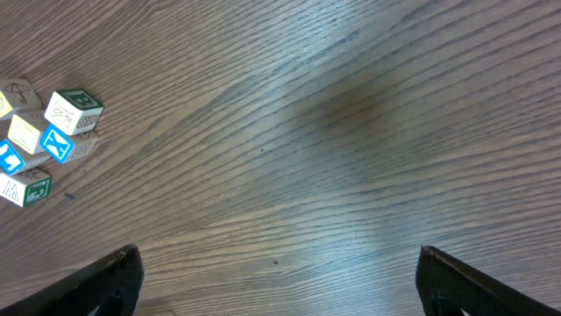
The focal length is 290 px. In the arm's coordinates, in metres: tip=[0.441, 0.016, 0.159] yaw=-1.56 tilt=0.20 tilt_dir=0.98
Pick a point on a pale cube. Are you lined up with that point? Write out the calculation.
Pale cube: at (67, 147)
Where the gripper would land: (310, 139)
Gap right in the image ≈ -0.227 m
Gap up in the image ≈ -0.013 m
Image right, in the arm's axes = (cos(yaw), sin(yaw)) = (cos(-1.56), sin(-1.56)) = (0.011, -1.000)
Image up, in the arm's axes = (-sin(yaw), cos(yaw)) = (1.000, 0.011)
Move = gap right × image right + gap up × image up = -0.227 × (0.011, -1.000) + (-0.013) × (1.000, 0.011) = (-0.015, 0.227) m
Goal = tip + move = (0.441, 0.016) + (-0.015, 0.227) = (0.426, 0.243) m
Length of the move = √((-0.015)² + 0.227²) = 0.227 m
Lined up (within 0.02 m)? 0.227 ≥ 0.02, so no
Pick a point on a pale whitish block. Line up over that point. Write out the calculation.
Pale whitish block: at (20, 100)
Where the gripper would land: (310, 139)
Gap right in the image ≈ -0.280 m
Gap up in the image ≈ 0.029 m
Image right, in the arm's axes = (cos(yaw), sin(yaw)) = (cos(-1.56), sin(-1.56)) = (0.011, -1.000)
Image up, in the arm's axes = (-sin(yaw), cos(yaw)) = (1.000, 0.011)
Move = gap right × image right + gap up × image up = -0.280 × (0.011, -1.000) + 0.029 × (1.000, 0.011) = (0.026, 0.280) m
Goal = tip + move = (0.441, 0.016) + (0.026, 0.280) = (0.467, 0.296) m
Length of the move = √(0.026² + 0.280²) = 0.281 m
Lined up to begin with (within 0.02 m)? 0.281 ≥ 0.02, so no
